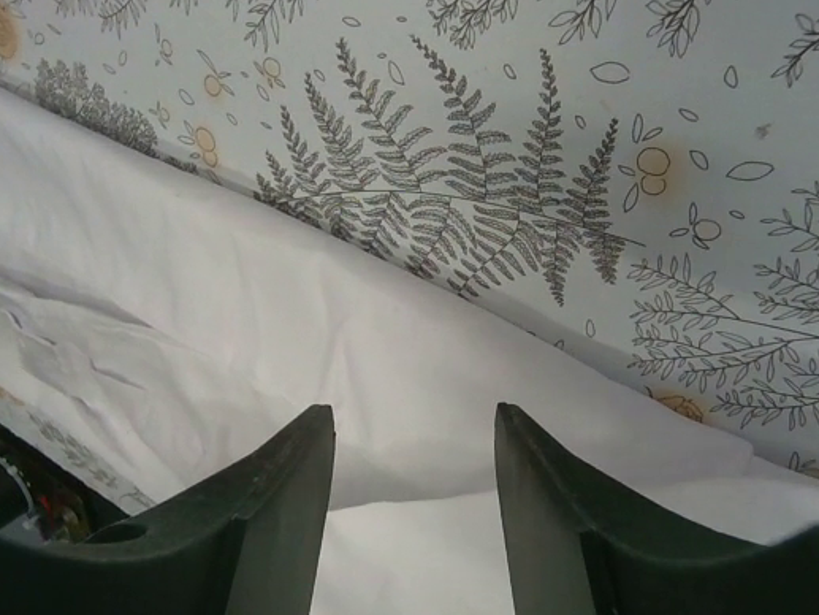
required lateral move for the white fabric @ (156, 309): Left
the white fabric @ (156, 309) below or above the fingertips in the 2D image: Above
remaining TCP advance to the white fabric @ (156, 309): 5.3 inches
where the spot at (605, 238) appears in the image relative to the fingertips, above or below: Above
